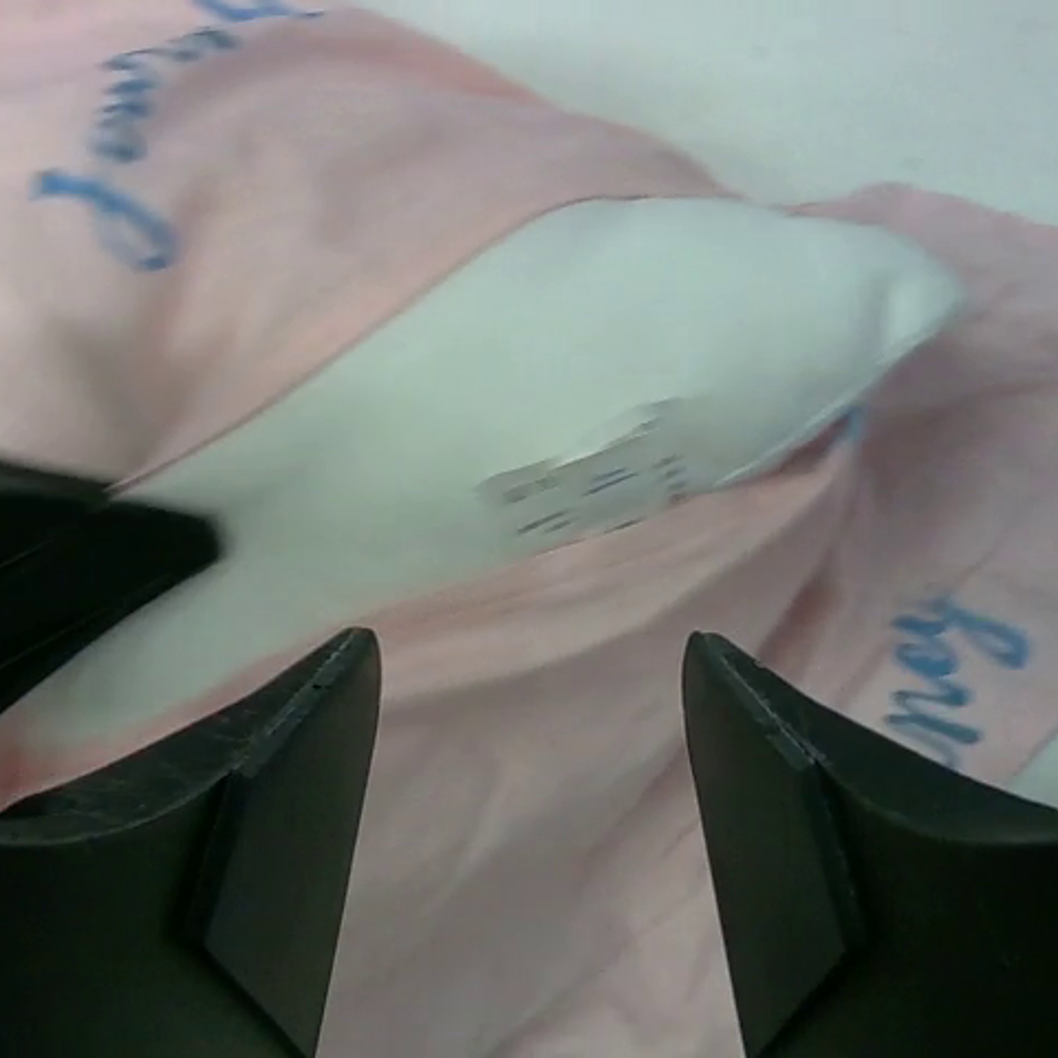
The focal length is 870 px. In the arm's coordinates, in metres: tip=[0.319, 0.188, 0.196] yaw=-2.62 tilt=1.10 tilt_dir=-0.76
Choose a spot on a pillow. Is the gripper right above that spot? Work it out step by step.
Pillow: pixel (558, 355)
Spot straight below the gripper: (778, 650)
Error right in the image ≈ -0.017 m
Error up in the image ≈ 0.070 m
Image right, in the arm's axes = (cos(yaw), sin(yaw)) = (cos(-2.62), sin(-2.62)) = (-0.867, -0.498)
Image up, in the arm's axes = (-sin(yaw), cos(yaw)) = (0.498, -0.867)
Move = error right × image right + error up × image up = -0.017 × (-0.867, -0.498) + 0.070 × (0.498, -0.867) = (0.050, -0.052) m
Goal = tip + move = (0.319, 0.188) + (0.050, -0.052) = (0.369, 0.136) m
Distance to move = √(0.050² + (-0.052)²) = 0.072 m
Lined up (within 0.02 m)? 0.072 ≥ 0.02, so no
